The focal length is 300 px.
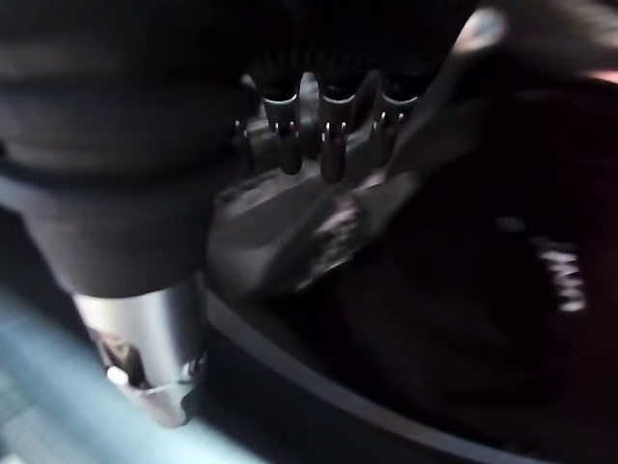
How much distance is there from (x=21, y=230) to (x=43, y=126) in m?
0.143

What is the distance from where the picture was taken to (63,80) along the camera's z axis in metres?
0.041

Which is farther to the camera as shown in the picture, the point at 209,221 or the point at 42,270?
the point at 42,270

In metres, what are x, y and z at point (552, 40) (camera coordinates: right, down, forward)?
(0.171, -0.136, 0.198)

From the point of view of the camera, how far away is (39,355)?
0.129m

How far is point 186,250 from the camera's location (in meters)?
0.066

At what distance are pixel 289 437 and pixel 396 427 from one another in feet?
0.151

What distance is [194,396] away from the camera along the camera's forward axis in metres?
0.091

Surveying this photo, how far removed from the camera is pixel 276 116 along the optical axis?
0.413ft

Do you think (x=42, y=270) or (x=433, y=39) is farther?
(x=42, y=270)

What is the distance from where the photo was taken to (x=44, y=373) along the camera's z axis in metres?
0.126

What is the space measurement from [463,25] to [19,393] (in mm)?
192

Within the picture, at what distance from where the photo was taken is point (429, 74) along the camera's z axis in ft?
0.307

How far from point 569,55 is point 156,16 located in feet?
0.899

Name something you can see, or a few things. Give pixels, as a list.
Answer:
- dark mass [463, 319]

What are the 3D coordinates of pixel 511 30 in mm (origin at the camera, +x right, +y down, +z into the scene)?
(142, -142, 198)

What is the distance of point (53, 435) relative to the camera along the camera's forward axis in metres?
0.118

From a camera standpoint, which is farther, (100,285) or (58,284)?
(58,284)
